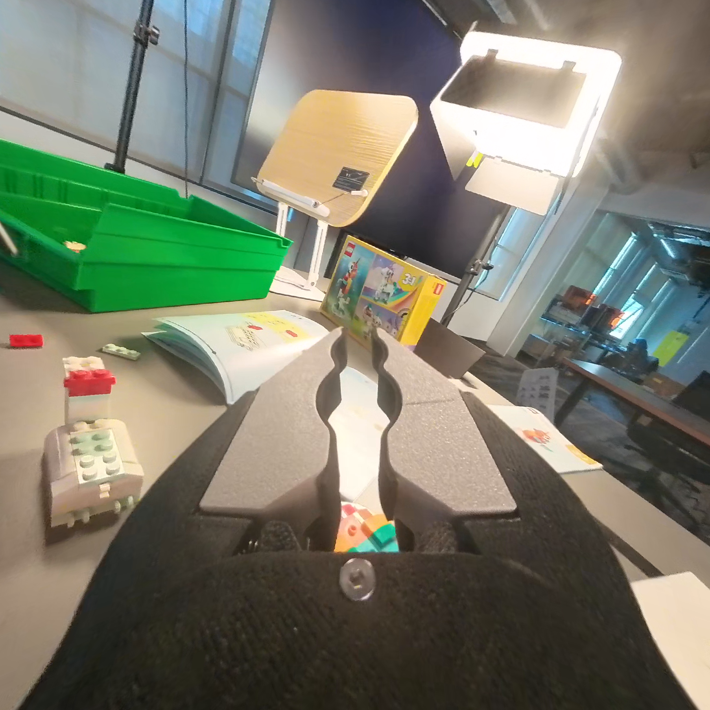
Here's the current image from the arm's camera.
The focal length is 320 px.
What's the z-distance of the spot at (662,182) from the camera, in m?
~3.830 m

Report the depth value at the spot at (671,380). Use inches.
~166.6 in

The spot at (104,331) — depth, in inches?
~11.0 in

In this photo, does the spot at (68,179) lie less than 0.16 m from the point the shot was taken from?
No

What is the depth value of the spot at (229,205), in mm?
~2669 mm

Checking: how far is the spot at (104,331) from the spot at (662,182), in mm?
~5734 mm

